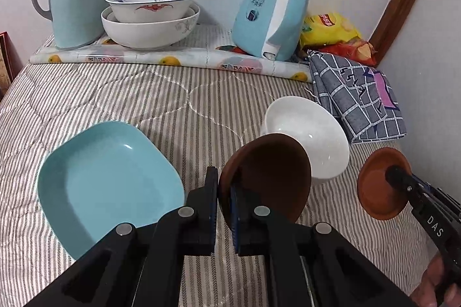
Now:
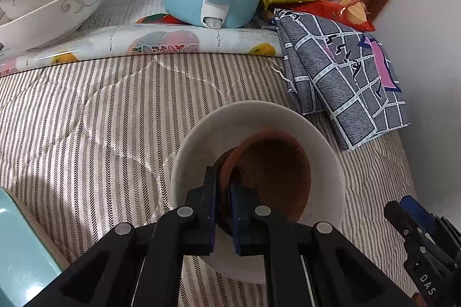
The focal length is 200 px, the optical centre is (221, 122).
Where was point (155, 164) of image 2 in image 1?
[239, 131]
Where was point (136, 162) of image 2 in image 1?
[227, 129]
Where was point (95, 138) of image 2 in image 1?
[199, 112]
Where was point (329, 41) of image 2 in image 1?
[342, 71]
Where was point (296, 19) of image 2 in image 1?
[321, 57]
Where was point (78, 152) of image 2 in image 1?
[187, 118]
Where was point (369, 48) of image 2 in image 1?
[372, 77]
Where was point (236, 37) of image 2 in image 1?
[283, 67]
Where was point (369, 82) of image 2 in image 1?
[372, 101]
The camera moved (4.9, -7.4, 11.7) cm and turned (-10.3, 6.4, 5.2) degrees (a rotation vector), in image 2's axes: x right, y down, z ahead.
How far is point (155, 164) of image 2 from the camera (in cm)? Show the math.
Match in image 1: (239, 131)
Lens distortion: small
Without the rotation = (239, 131) rotated by (10.3, -6.4, -5.2) degrees = (216, 94)
Parallax in y = 94 - 164 = -70 px
Pixels from centre = 94 - 122 = -28 px
Depth = (focal length × move down - pixels from centre × move ahead) / parallax = (200 × (-7.4) - (-28) × 11.7) / (-70) = (-1480 - (-327.6)) / (-70) = -1152.4 / (-70) = 16.5 cm
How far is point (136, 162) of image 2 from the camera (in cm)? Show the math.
Match in image 1: (227, 129)
Lens distortion: too large to triangulate
Depth by eye ≈ 15.7 cm
